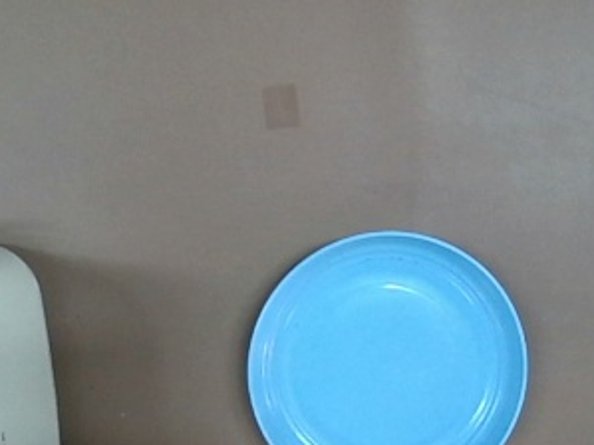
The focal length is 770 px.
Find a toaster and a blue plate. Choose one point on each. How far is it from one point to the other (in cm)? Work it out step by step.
Toaster: at (8, 420), depth ≈ 45.1 cm
Blue plate: at (388, 364), depth ≈ 56.0 cm
Gap in the image plane ≈ 23.7 cm
Depth gap = 56.0 − 45.1 = 10.9 cm
Total distance = √(gap in the image plane² + depth gap²) = √(23.7² + 10.9²) = 26.1 cm
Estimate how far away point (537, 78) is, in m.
0.55
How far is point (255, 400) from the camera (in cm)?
54.4
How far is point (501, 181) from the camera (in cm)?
55.6
